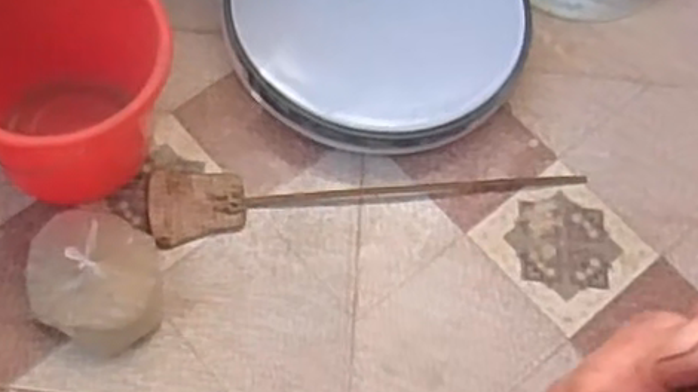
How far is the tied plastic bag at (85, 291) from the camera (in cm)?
128.9
